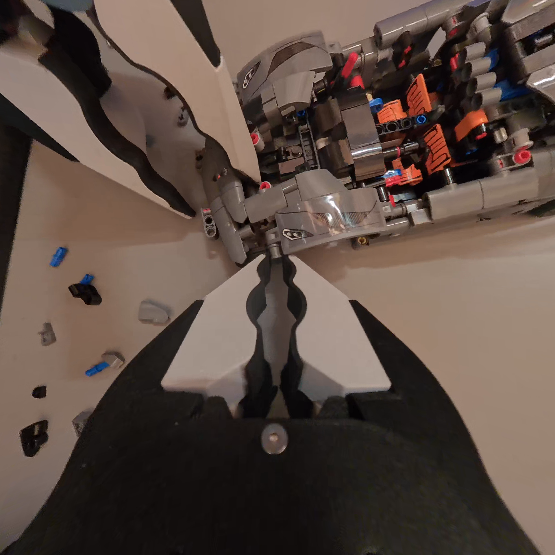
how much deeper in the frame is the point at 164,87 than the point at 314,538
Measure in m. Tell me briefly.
About 0.152 m.
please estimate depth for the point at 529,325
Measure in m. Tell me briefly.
Maybe 0.151 m.
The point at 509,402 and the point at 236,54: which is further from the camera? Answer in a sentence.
The point at 236,54 is deeper.
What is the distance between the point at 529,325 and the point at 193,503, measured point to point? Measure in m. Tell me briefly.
About 0.209 m.
